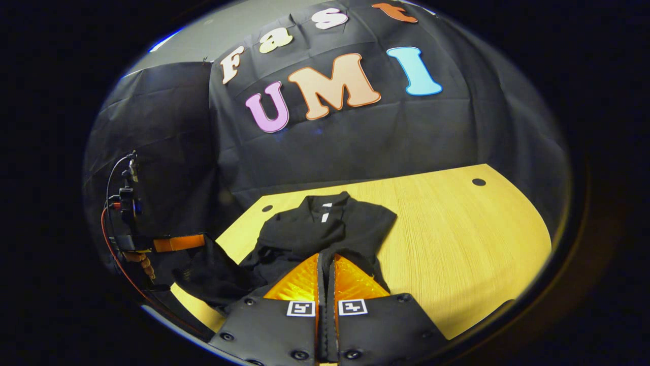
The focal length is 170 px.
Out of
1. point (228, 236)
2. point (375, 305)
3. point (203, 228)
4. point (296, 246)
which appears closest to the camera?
point (375, 305)

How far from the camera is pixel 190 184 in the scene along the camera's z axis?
2.664ft

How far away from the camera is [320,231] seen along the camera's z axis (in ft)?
1.275

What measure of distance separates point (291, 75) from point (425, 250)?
939mm

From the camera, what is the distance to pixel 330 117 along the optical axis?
0.685 meters

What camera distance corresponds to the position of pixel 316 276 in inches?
4.04

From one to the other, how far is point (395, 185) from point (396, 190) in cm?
4.3

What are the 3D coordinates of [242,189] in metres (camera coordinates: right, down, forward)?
(-0.595, -0.083, 1.160)

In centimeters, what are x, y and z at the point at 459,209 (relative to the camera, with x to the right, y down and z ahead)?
(36.1, 3.0, 32.8)

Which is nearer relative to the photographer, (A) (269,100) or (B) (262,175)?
(A) (269,100)

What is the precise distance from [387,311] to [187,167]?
1.172m

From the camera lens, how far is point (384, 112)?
58.2 centimetres

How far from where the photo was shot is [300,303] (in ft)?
0.220

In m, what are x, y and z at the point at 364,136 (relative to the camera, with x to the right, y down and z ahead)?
(0.189, -0.311, 0.679)

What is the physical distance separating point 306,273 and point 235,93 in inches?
45.65

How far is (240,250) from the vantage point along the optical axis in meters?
0.461

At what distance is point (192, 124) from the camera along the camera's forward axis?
73.4 cm

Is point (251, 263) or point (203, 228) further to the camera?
point (203, 228)

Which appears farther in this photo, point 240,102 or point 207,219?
point 207,219

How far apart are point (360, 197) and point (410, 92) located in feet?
1.785

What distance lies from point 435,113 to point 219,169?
137.4cm

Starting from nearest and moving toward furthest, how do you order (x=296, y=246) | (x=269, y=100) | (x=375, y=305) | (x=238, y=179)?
(x=375, y=305) → (x=296, y=246) → (x=269, y=100) → (x=238, y=179)

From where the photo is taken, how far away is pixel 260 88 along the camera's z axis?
2.248 feet
